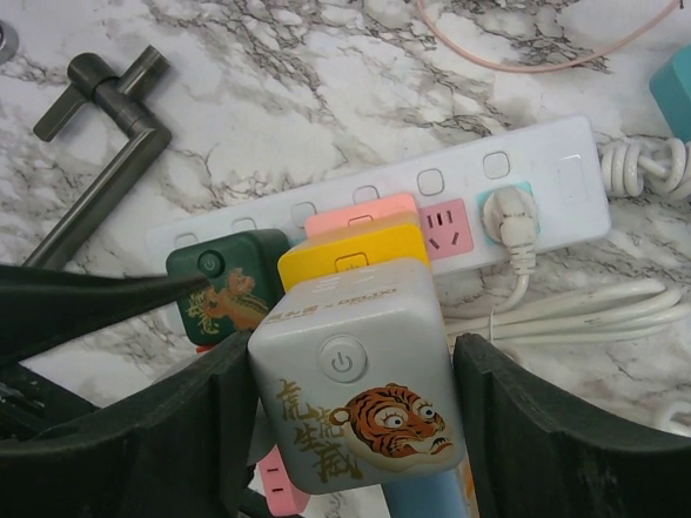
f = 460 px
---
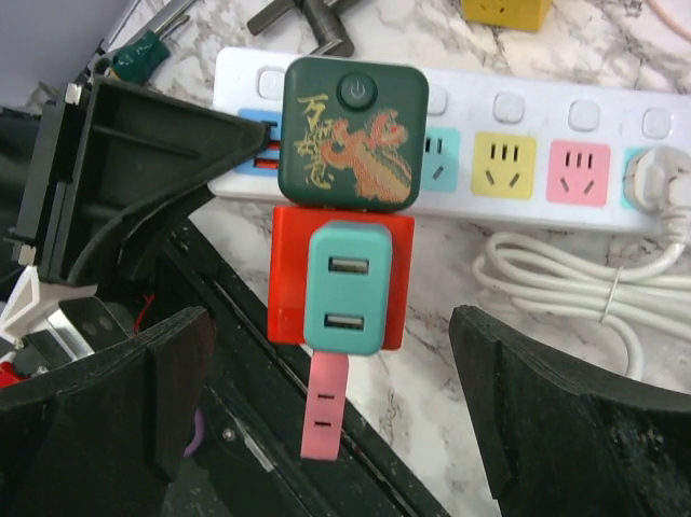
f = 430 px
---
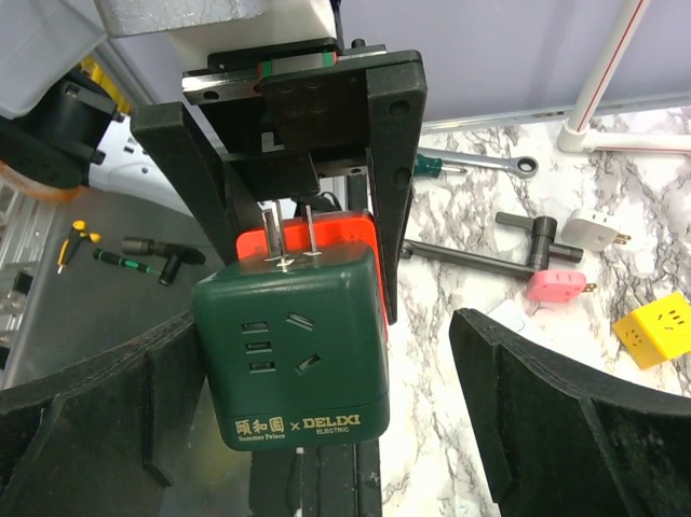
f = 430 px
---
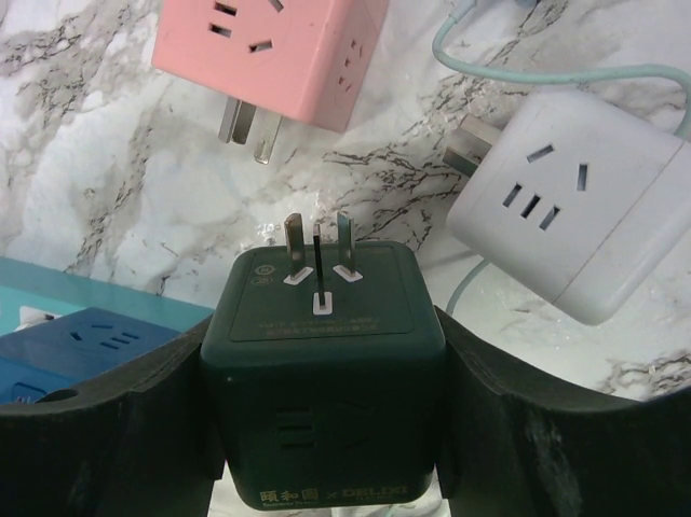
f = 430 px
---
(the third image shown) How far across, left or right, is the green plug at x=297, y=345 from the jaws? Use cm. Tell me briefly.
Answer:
0.9 centimetres to the left, more or less.
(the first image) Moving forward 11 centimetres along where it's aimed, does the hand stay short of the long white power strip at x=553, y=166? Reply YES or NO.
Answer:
YES
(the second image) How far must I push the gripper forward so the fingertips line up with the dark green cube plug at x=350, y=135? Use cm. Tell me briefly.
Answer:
It's 6.1 centimetres.
